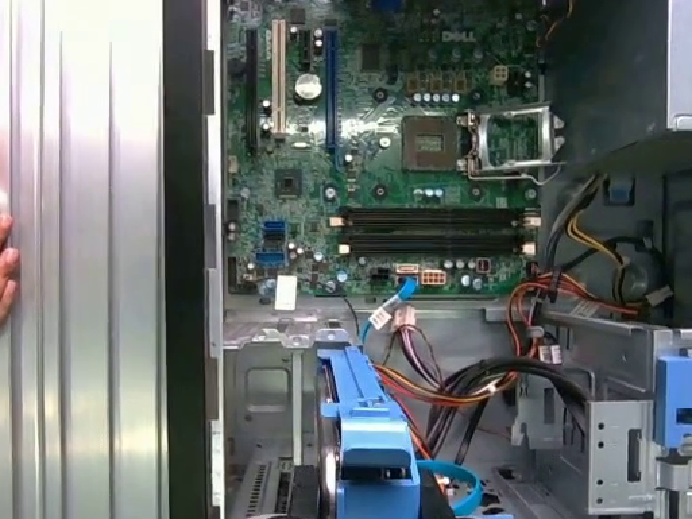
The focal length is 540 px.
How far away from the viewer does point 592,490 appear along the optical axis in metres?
0.28

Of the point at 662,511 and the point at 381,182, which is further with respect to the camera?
the point at 381,182

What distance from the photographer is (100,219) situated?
1.404 feet

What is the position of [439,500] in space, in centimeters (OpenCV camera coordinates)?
(2.3, 6.0, 13.0)

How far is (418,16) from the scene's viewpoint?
43.1cm

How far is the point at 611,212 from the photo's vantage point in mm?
448

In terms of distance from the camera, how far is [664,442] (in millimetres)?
277

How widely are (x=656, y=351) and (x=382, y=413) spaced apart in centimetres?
20.8

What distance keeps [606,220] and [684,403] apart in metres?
0.20

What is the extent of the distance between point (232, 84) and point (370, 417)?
13.53 inches

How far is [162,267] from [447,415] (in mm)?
252

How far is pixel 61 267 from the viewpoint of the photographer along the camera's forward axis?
42.6 cm

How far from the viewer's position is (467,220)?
0.42 meters

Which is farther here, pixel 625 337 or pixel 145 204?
pixel 145 204

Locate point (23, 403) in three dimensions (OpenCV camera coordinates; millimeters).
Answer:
(-267, 119, 422)

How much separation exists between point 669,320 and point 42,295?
0.51m

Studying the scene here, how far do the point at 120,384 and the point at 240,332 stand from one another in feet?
0.57

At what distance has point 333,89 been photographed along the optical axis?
16.59 inches

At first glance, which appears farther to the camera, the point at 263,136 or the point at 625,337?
the point at 263,136

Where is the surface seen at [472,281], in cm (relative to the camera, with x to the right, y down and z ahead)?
(10.1, 1.8, 42.9)

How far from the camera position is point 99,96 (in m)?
0.43
